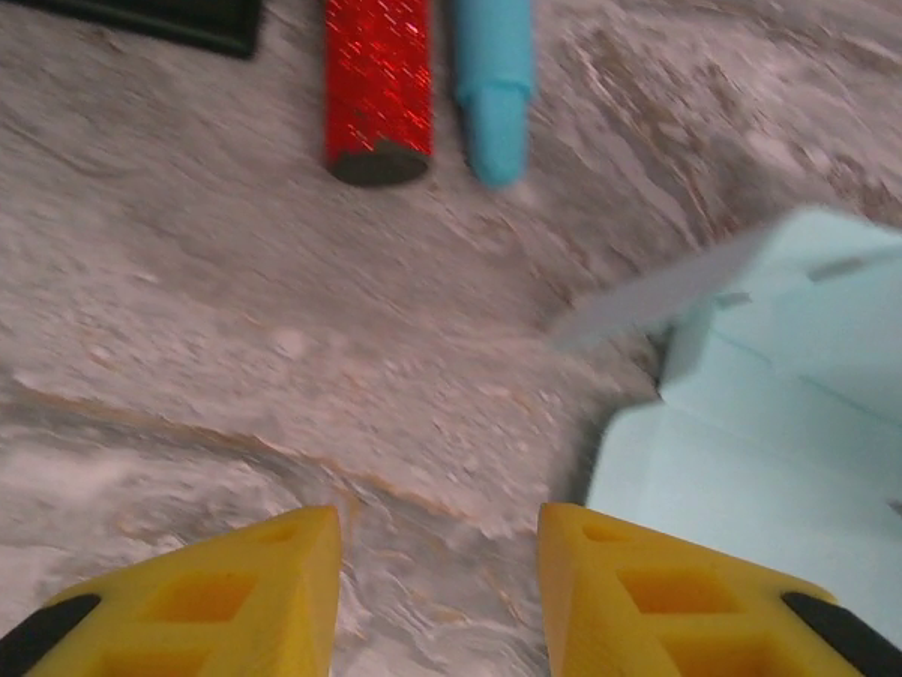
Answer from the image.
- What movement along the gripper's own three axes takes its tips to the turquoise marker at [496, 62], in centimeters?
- Right 2.2 centimetres / up 6.3 centimetres / forward 17.7 centimetres.
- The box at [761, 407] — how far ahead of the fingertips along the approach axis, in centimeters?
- 16.4 centimetres.
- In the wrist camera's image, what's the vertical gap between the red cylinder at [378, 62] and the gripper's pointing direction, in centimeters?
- Up 6.4 centimetres.
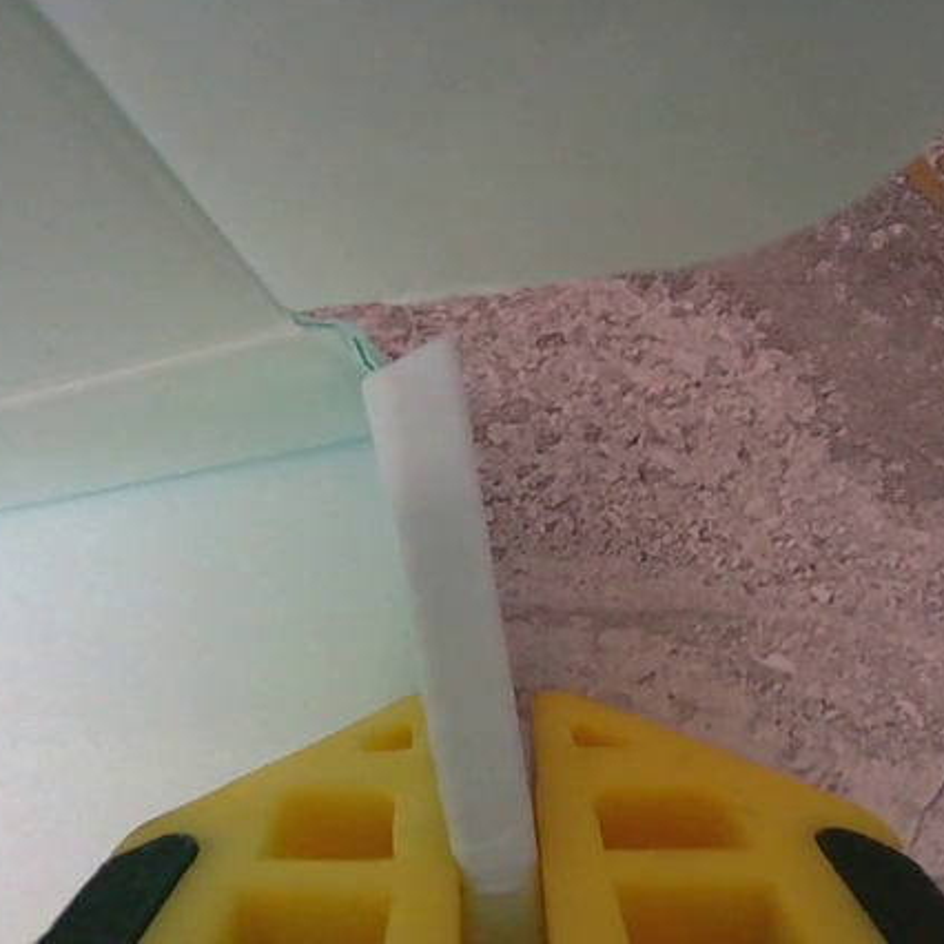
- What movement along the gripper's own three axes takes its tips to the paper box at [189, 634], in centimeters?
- Left 3.9 centimetres / up 0.2 centimetres / forward 1.5 centimetres.
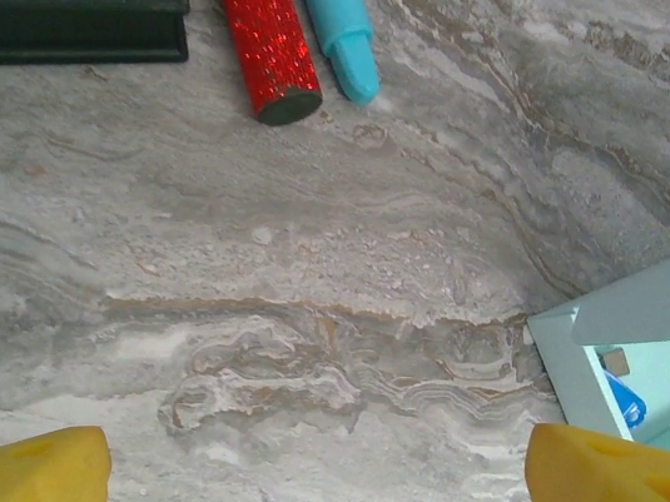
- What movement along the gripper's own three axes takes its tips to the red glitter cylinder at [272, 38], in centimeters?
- Left 2.3 centimetres / up 7.1 centimetres / forward 21.6 centimetres.
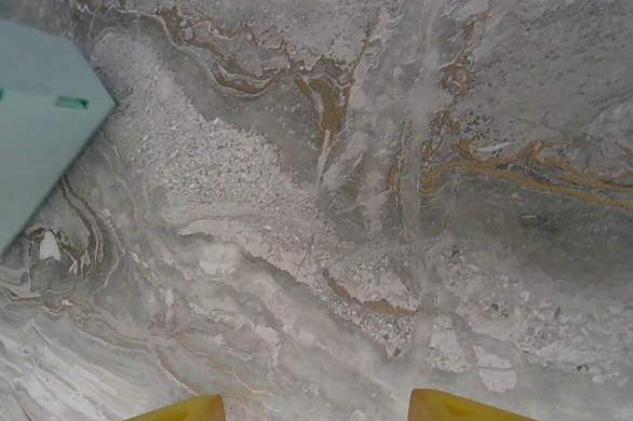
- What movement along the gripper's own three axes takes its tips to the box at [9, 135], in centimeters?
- Left 13.2 centimetres / up 4.1 centimetres / forward 11.6 centimetres.
